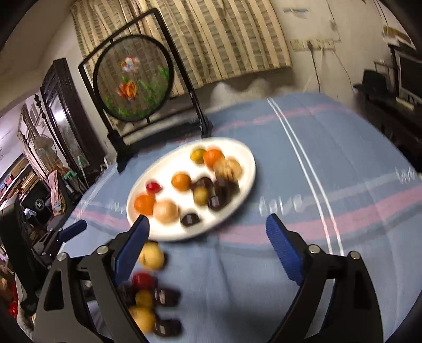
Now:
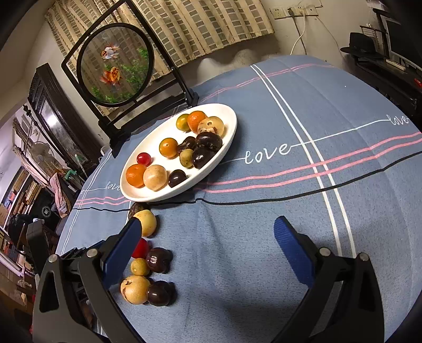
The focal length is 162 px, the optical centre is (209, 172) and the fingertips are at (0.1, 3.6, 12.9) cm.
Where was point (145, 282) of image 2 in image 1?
[151, 315]
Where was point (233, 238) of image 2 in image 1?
[244, 287]
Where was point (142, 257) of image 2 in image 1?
[148, 289]
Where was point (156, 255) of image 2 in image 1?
[163, 290]
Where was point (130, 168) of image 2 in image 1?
[138, 197]
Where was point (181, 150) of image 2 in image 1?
[195, 189]
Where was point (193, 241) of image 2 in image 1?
[203, 285]
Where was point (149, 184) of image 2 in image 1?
[158, 218]
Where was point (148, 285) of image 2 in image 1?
[154, 321]
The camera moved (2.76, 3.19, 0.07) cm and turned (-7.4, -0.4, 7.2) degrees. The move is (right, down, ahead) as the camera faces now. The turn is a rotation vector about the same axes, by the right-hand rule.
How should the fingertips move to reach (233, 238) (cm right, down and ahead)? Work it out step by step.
Same point in image 1: (244, 287)
Lens distortion: too large to triangulate
Estimated depth ≈ 15.4 cm
Right of the camera ≈ 2.5 cm
Down from the camera ≈ 6.8 cm
Offset = (right, down, depth) - fingertips = (2.5, 6.8, 15.4) - (0.1, 3.6, 12.9) = (2.4, 3.2, 2.5) cm
Would the fingertips close on that exact spot? no
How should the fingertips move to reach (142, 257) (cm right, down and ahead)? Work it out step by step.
Same point in image 1: (148, 289)
Lens distortion: significant, but it mostly cancels in the depth
Without the rotation = (148, 289) rotated by (7.4, 0.4, -7.2) degrees = (167, 265)
Parallax in x = 167 - 142 = 25 px
Pixels from centre = 167 - 209 = -42 px
Depth = (focal length * move right - pixels from centre * move ahead) / parallax = (162 * 2.76 - (-42) * 0.07) / 25 = (447.12 - (-2.94)) / 25 = 450.06 / 25 = 18.0 cm
Right of the camera ≈ -8.8 cm
Down from the camera ≈ 11.3 cm
Offset = (right, down, depth) - fingertips = (-8.8, 11.3, 18.0) - (0.1, 3.6, 12.9) = (-8.9, 7.7, 5.1) cm
Would the fingertips close on that exact spot? no
